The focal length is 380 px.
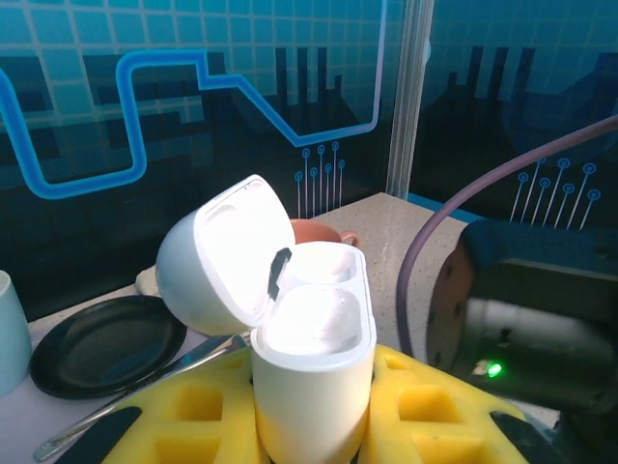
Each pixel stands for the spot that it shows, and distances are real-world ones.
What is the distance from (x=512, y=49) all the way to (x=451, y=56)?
10.9 cm

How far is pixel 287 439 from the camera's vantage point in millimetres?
61

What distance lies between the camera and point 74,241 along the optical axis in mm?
460

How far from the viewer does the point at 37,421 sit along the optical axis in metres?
0.328

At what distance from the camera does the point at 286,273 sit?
0.261 feet

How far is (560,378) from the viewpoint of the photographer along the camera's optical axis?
12.8 cm

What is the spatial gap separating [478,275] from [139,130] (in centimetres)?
45.7

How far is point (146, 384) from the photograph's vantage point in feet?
1.158

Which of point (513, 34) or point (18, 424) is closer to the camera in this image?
point (18, 424)

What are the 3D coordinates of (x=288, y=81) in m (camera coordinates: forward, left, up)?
(0.592, 0.033, 0.236)

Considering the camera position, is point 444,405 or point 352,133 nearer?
point 444,405

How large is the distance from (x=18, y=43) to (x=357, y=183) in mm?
582

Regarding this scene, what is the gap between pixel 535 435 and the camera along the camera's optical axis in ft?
0.183

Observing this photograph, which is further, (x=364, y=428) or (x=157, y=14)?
(x=157, y=14)

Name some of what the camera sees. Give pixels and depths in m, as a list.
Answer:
- white plastic charging case (314, 330): 0.062 m

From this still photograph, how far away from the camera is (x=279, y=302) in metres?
0.065

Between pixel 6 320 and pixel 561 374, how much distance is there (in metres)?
0.415

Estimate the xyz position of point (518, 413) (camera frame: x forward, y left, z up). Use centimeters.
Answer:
(6.1, -3.4, -3.0)
